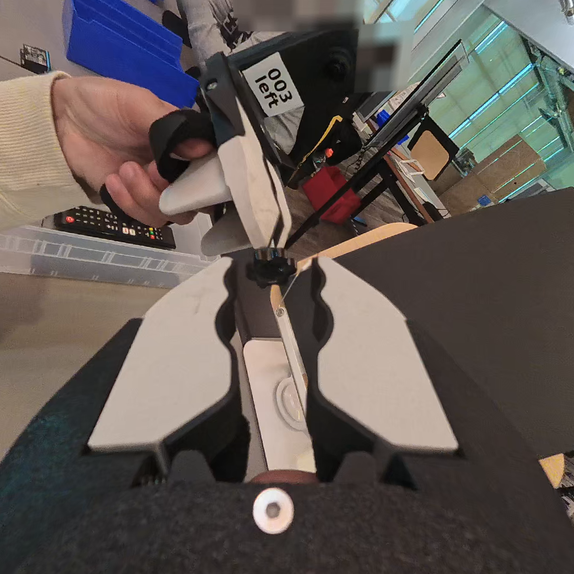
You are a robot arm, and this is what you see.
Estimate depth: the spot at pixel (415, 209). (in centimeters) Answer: 246.7 centimeters.
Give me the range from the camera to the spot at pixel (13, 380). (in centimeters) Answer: 32.4 centimeters.
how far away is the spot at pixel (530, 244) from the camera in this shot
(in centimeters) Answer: 43.1 centimeters.
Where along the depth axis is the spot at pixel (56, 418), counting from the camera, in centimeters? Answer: 6.5 centimeters.
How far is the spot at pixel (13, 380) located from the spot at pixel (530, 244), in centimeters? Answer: 62.2 centimeters.
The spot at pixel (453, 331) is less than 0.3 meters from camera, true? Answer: No.
